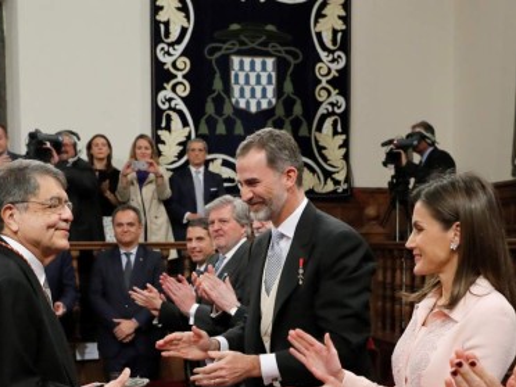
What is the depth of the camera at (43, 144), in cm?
634.0
